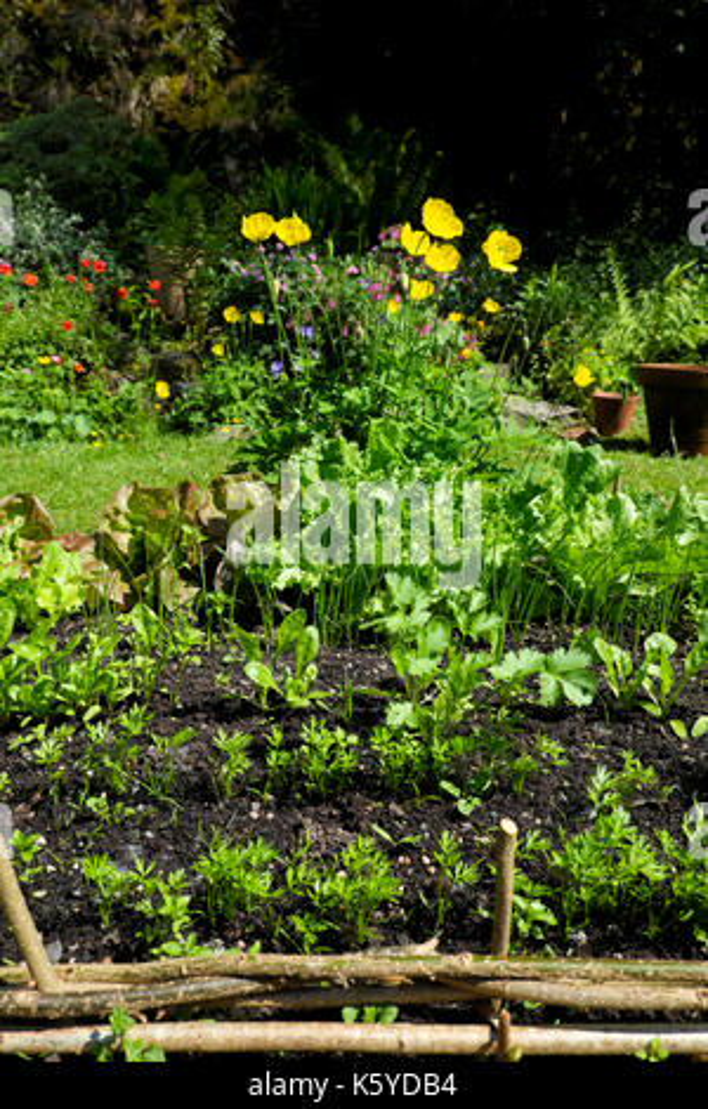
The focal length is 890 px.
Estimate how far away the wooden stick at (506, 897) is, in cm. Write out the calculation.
Edges: (508, 818), (498, 958)
Actual size ≈ 20.9 cm
Apparent size = √((508 - 498)² + (958 - 818)²) = 140 px
Depth = focal length × actual size / apparent size = 890 × 20.9 / 140 = 132.9 cm
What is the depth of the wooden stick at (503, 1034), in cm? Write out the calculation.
Edges: (503, 1008), (503, 1060)
Actual size ≈ 7.8 cm
Apparent size = 1060 - 1008 = 52 px
Depth = focal length × actual size / apparent size = 890 × 7.8 / 52 = 133.5 cm
